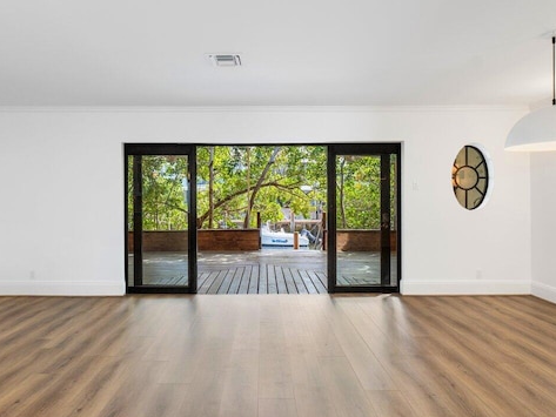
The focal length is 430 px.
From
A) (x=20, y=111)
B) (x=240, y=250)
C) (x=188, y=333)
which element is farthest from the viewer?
(x=240, y=250)

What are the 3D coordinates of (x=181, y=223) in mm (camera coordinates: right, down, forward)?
(-1363, 215, 5985)

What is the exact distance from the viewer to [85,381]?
9.84 ft

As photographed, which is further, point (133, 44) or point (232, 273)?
point (232, 273)

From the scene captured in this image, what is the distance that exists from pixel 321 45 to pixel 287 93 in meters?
1.58

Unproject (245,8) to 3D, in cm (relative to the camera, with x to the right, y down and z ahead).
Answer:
(-22, -134, 286)

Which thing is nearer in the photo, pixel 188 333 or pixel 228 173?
pixel 188 333

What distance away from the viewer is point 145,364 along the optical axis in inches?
131

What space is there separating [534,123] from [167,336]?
370 cm

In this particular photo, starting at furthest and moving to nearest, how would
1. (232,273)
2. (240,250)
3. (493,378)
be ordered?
(240,250), (232,273), (493,378)

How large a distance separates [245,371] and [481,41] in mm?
3213

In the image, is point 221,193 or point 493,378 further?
point 221,193

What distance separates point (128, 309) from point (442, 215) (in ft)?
14.0

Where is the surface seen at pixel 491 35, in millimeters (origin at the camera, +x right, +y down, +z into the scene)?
(1665, -1349, 3426)

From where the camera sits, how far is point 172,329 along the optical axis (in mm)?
4254

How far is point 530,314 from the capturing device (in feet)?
16.2

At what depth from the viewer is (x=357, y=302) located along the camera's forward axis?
17.9 feet

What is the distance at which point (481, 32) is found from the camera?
11.0 feet

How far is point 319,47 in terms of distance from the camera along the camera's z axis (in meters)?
3.60

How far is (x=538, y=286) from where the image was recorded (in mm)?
5779

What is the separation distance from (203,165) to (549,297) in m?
9.64

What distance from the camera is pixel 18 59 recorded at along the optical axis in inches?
149

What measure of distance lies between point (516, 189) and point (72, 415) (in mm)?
5823
